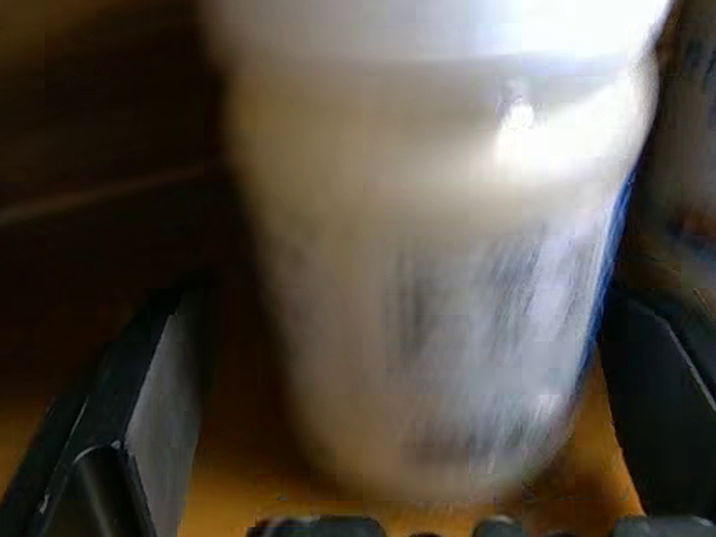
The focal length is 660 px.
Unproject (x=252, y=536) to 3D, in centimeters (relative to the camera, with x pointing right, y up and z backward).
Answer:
(-1.0, -2.5, -6.1)

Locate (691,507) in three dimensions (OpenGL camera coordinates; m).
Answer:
(0.040, -0.029, -0.077)

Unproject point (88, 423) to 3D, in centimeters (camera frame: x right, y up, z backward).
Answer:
(-2.9, -1.7, -7.1)

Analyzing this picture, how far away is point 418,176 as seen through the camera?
0.07 metres

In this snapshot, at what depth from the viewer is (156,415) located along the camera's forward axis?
0.256ft

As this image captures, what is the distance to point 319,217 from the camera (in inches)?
3.00

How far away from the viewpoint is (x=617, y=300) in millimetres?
98

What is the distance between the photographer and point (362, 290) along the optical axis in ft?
0.26

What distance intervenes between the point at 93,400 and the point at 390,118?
0.150 ft

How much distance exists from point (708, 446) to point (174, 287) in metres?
0.07

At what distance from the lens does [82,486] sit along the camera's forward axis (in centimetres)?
6.7

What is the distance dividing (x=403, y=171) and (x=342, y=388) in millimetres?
38

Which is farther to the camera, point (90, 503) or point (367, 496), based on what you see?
point (367, 496)

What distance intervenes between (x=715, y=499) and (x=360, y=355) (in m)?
0.04

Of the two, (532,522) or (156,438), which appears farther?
(532,522)

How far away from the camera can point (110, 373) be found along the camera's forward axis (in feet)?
0.26

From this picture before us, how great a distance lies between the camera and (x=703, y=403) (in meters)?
0.08

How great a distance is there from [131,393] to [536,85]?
0.183 ft

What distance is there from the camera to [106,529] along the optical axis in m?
0.07
